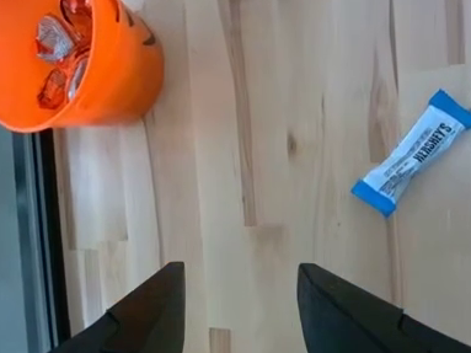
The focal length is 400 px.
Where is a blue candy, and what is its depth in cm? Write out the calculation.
Location: (415, 151)
Endpoints: (370, 205), (459, 103)
Size in pixels = √((459 - 370)² + (205 - 103)²) = 135 px
Physical size ≈ 9.2 cm
Distance from the camera = focal length · physical size / size in pixels = 400 · 9.2 / 135 = 27.3 cm
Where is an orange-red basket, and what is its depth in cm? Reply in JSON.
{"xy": [65, 53], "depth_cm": 34.5}
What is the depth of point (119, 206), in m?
0.42
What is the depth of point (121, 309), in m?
0.08
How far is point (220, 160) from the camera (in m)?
0.37
